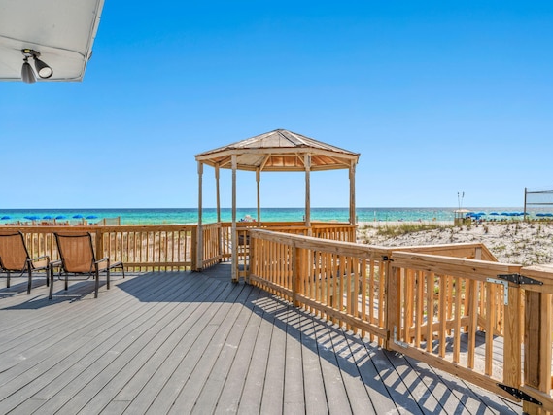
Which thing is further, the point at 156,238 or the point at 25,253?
the point at 156,238

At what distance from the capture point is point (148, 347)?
10.2 ft

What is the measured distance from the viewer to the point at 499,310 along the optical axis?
11.8 feet

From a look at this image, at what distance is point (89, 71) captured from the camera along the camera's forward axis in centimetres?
465

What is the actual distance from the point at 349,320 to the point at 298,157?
5.77 m

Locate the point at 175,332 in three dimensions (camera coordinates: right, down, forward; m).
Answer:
(-1.08, 1.34, 3.51)

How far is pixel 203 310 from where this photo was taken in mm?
4350

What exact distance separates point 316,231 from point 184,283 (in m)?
2.70

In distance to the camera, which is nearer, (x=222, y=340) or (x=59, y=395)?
(x=59, y=395)

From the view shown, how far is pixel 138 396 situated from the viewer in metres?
2.22

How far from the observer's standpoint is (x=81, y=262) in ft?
17.1

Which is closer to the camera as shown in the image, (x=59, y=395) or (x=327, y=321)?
(x=59, y=395)

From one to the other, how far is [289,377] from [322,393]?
1.04 feet

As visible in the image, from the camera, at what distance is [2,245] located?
5.46 metres

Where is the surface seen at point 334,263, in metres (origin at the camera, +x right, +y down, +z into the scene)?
(0.66, 0.63, 3.61)

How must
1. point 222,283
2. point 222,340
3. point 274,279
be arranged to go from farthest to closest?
point 222,283 > point 274,279 > point 222,340

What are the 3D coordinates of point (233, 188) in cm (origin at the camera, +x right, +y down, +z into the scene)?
(-84, -39, 648)

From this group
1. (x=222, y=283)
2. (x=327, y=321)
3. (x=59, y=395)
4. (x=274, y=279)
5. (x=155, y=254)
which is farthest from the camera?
(x=155, y=254)

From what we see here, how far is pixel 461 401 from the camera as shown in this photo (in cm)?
208

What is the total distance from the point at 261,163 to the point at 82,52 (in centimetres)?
619

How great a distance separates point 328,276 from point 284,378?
158cm

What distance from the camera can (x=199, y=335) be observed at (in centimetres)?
340

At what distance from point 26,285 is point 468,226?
51.4 feet
